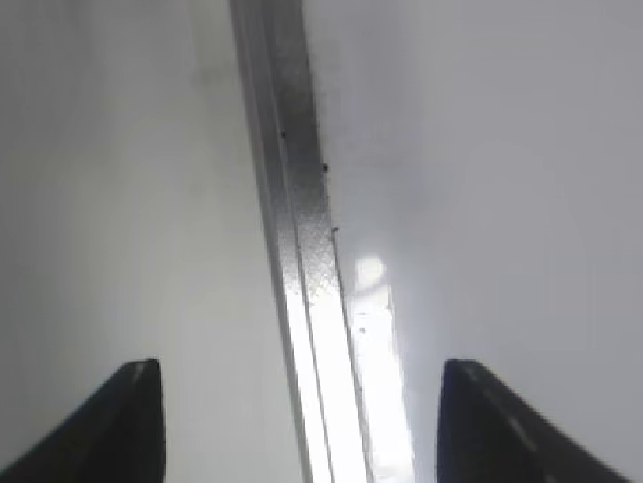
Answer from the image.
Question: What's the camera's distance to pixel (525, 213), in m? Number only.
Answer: 0.222

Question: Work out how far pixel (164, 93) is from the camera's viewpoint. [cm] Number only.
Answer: 20.5

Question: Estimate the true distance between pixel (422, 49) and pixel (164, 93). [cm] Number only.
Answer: 7.9

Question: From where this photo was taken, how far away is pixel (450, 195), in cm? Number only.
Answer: 21.8

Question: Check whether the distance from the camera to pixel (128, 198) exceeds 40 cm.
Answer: no

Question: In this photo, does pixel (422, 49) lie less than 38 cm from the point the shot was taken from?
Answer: yes

